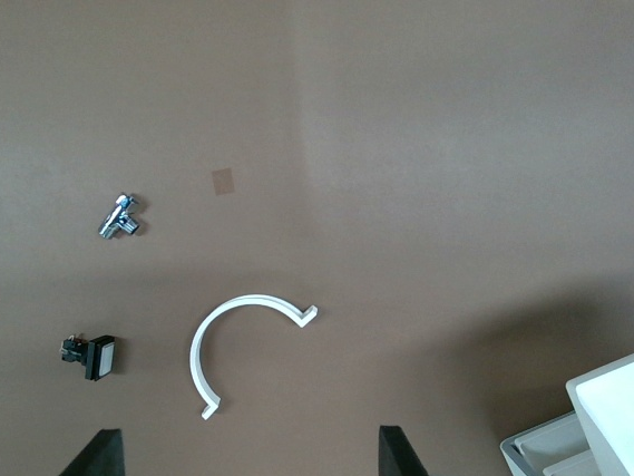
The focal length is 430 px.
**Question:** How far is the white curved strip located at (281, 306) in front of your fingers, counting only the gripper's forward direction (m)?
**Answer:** 0.360 m

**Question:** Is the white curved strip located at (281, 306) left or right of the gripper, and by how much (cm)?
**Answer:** 1.0 cm right

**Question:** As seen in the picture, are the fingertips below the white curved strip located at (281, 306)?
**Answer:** yes

